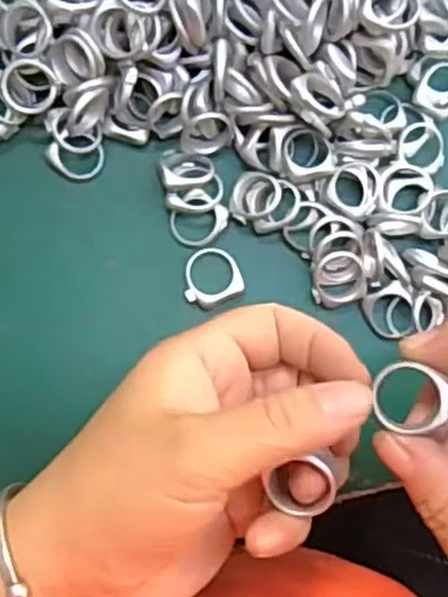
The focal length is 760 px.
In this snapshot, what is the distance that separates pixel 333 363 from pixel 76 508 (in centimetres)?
9.2

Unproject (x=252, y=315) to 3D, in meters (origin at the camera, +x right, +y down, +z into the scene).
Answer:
(0.010, 0.006, 0.254)

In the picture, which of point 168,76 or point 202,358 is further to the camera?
point 168,76

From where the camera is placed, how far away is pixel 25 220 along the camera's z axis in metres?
0.311

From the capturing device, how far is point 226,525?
0.833ft

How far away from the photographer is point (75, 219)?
1.024 feet

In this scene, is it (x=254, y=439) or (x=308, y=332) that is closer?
(x=254, y=439)

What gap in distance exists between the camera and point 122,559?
8.44 inches

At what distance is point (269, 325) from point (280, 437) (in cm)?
5.0

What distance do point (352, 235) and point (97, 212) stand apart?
0.104 meters

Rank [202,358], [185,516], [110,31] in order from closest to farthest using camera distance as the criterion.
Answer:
[185,516] → [202,358] → [110,31]

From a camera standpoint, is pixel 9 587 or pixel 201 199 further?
pixel 201 199

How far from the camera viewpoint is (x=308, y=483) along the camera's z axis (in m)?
0.234

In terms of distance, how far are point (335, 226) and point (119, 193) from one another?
0.294 ft

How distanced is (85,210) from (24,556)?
14.4cm

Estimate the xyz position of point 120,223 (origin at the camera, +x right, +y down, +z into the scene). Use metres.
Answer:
(-0.043, -0.031, 0.311)

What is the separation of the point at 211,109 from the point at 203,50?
0.081 feet

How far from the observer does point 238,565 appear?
0.316m

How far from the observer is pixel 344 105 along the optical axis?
0.963 ft

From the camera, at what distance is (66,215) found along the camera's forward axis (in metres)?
0.312

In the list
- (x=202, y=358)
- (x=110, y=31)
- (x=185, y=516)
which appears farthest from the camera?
(x=110, y=31)

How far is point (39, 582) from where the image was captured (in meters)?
0.218

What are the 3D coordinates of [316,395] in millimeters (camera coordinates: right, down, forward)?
(27, 28, 223)
